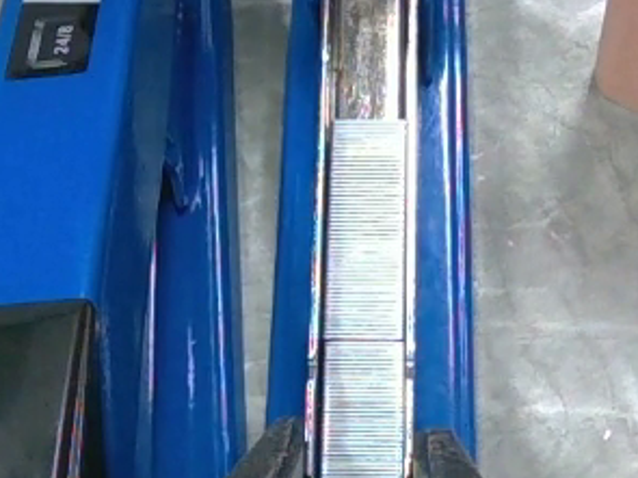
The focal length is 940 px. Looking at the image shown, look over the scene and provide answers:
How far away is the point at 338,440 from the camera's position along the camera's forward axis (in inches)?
5.43

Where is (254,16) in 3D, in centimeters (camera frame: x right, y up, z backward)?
(-1.2, 4.4, -19.4)

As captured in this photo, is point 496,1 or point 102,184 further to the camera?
point 496,1

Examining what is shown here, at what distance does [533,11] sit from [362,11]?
0.044m

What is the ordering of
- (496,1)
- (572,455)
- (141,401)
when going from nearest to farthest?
(141,401), (572,455), (496,1)

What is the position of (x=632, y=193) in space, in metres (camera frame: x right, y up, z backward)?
(0.057, 0.008, -0.168)

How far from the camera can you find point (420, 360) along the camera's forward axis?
145 millimetres

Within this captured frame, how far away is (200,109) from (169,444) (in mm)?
63

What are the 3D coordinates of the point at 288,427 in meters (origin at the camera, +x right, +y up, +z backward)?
(-0.004, -0.029, -0.143)

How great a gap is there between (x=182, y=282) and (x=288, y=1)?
64 mm

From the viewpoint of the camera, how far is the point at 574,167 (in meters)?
0.172

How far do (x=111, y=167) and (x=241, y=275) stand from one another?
47mm

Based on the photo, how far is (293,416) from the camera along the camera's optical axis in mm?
148

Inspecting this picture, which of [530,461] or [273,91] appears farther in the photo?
[273,91]

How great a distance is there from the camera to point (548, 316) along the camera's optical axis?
0.164 m

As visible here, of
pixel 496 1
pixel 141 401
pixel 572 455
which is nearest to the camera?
pixel 141 401

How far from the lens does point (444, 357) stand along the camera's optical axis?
146 millimetres

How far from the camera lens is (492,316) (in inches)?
6.53

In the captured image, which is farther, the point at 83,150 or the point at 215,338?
the point at 215,338

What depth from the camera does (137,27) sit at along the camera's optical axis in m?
0.151

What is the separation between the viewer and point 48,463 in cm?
10.8

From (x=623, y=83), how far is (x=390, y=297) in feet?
0.203

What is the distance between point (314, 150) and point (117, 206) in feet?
0.128
